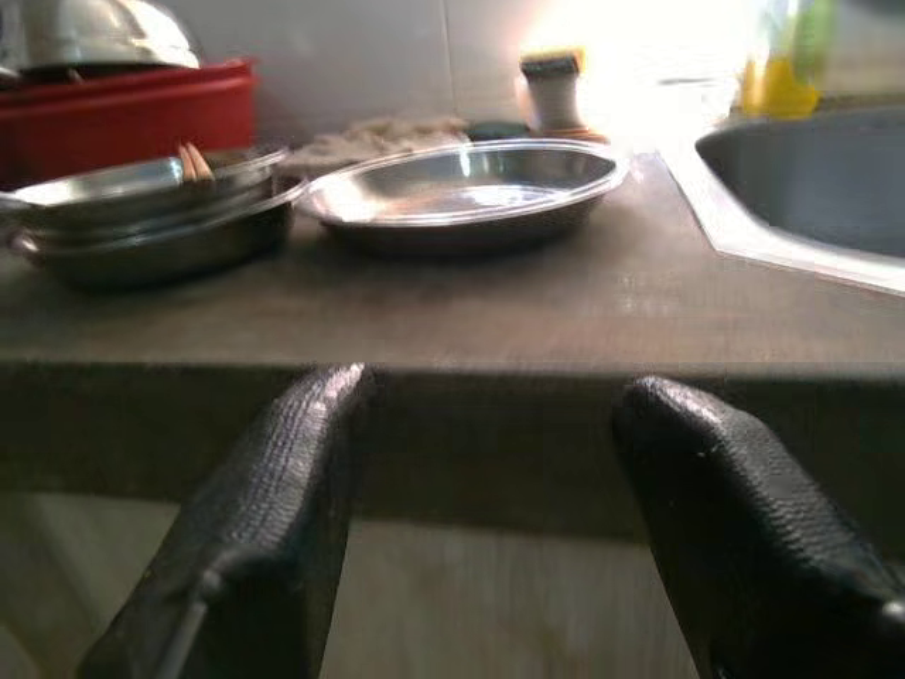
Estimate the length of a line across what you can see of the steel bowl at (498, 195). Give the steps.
Real span ≈ 14.6 cm
Edge pixels: (319, 220), (623, 178)
Span in the image = √((623 - 319)² + (220 - 178)²) = 307 px
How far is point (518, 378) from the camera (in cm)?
18.9
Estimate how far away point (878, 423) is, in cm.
16.9
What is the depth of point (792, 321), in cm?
19.9
